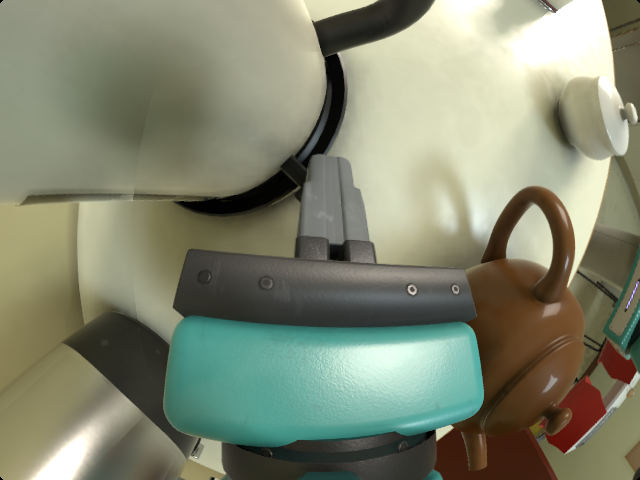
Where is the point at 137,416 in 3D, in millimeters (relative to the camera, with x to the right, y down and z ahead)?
(-173, 168, 136)

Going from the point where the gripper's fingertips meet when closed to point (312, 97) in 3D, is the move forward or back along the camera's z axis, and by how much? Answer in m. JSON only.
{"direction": "back", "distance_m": 0.020}

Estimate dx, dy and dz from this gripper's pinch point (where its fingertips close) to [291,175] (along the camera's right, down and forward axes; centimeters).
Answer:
(-2.0, -0.9, 1.4)

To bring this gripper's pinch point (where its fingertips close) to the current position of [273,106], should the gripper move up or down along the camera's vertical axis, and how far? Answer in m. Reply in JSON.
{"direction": "up", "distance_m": 0.019}

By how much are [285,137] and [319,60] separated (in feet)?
0.15

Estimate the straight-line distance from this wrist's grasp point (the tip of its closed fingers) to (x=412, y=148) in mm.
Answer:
88

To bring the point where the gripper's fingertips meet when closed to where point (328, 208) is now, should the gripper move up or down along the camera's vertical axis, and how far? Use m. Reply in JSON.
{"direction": "down", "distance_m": 0.019}

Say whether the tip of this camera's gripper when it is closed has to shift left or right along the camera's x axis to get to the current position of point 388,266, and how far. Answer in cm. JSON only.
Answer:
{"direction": "right", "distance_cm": 1.9}

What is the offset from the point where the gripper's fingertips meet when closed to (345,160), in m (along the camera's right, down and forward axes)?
(0.010, -0.007, -0.017)

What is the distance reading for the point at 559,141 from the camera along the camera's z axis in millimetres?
146

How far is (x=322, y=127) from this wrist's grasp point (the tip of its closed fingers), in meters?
0.06

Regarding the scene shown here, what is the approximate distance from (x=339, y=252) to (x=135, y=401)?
0.25 metres

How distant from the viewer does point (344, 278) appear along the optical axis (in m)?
0.07

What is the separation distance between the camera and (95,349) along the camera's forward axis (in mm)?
154

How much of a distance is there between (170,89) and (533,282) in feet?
0.60

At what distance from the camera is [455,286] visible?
2.81 inches

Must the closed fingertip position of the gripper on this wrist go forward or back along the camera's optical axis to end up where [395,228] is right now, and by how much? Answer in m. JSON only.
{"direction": "forward", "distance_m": 0.055}

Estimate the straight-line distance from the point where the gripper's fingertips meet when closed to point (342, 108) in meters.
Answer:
0.06

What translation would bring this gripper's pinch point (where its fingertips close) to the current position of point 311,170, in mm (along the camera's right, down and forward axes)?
(-6, 0, -24)

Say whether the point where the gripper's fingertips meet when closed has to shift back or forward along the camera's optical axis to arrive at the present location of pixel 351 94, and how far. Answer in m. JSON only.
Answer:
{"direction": "forward", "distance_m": 0.032}
